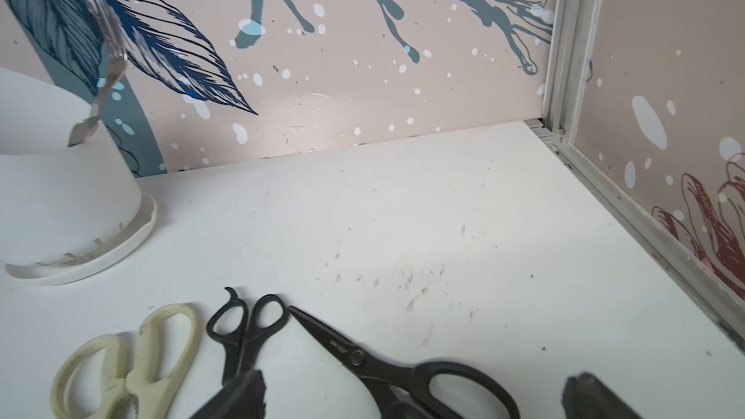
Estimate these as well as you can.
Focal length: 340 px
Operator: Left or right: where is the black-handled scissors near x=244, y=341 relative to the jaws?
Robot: Left.
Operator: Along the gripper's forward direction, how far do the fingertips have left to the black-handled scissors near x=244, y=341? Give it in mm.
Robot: 102 mm.
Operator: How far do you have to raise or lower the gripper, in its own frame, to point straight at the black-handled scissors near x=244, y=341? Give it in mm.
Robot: 97 mm down.
